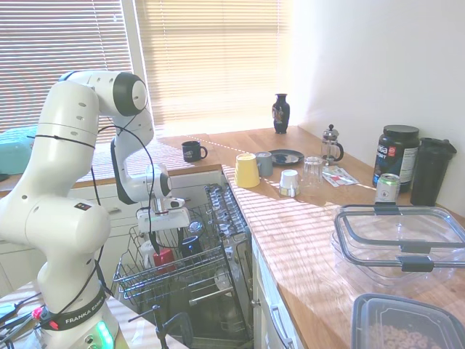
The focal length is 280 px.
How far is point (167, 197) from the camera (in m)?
1.08
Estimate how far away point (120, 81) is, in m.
0.64
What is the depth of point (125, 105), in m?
0.66
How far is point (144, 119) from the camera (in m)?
0.81
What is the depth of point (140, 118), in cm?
80.1
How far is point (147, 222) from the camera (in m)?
1.09
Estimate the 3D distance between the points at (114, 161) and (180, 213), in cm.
32.3
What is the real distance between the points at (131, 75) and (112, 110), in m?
0.09
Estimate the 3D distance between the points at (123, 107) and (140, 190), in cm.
37.2
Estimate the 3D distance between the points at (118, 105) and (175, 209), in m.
0.52
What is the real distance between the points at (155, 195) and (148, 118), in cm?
27.8
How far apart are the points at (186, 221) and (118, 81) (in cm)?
59.8
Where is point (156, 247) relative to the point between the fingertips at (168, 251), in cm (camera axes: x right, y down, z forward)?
-4.6, -2.0, -1.1
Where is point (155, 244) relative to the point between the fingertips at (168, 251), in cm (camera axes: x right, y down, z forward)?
-4.8, -3.2, -1.2
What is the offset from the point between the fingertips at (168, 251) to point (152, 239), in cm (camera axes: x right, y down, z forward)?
-5.9, -5.2, -1.3
